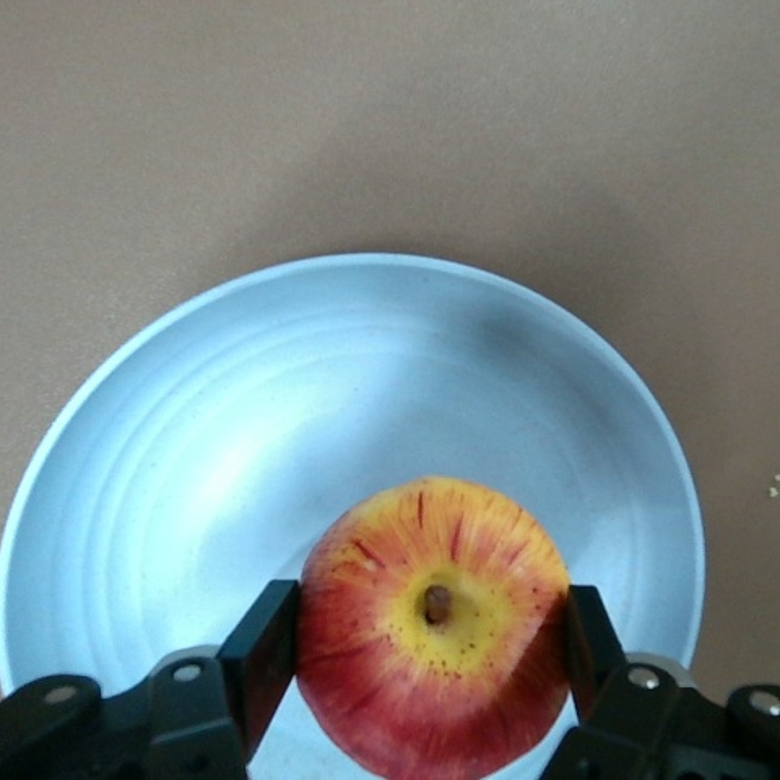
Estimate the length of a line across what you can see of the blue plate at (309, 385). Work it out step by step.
Physical size ≈ 18.0 cm
Edge pixels: (20, 486), (679, 450)
Size in the image = sqrt((679 - 20)^2 + (486 - 450)^2) = 660 px
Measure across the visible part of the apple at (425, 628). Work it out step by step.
Physical size ≈ 6.0 cm
Edge pixels: (298, 628), (563, 628)
Size in the image = 563 - 298 = 265 px
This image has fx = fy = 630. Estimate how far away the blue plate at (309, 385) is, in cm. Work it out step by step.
Depth = focal length * physical size / size in the image = 630 * 18.0 / 660 = 17.2 cm
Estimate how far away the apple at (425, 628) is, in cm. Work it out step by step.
Depth = focal length * physical size / size in the image = 630 * 6.0 / 265 = 14.3 cm
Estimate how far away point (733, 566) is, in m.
0.233
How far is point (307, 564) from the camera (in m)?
0.149
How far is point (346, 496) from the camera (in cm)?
19.8
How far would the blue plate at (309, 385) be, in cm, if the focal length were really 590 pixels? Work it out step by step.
Depth = focal length * physical size / size in the image = 590 * 18.0 / 660 = 16.1 cm
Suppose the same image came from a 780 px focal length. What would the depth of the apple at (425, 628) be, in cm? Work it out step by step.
Depth = focal length * physical size / size in the image = 780 * 6.0 / 265 = 17.7 cm
